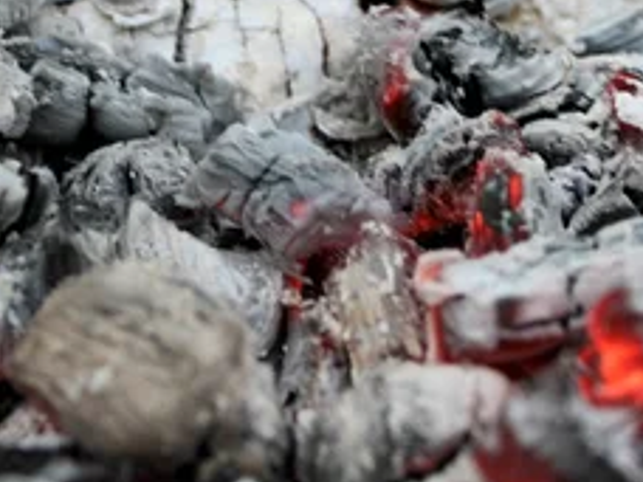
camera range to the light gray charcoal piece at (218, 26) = 0.464 m
